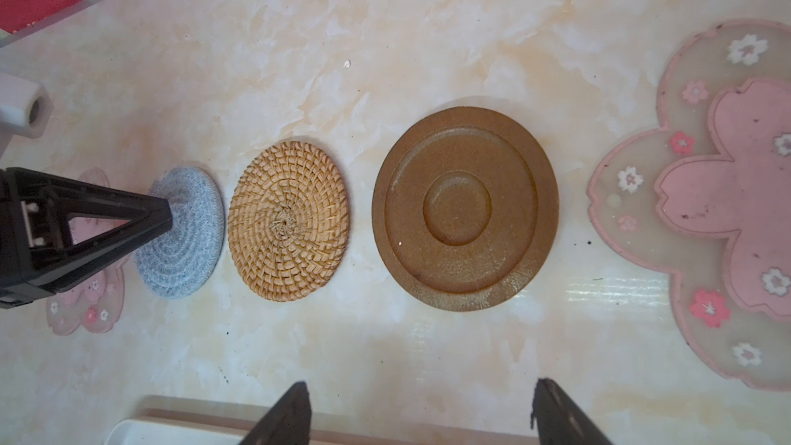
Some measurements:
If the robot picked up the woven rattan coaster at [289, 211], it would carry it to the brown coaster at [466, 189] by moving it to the right in the frame.
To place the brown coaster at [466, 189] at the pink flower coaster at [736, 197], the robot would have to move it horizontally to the right in the image.
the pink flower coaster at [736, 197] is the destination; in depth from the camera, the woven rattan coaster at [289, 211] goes closer
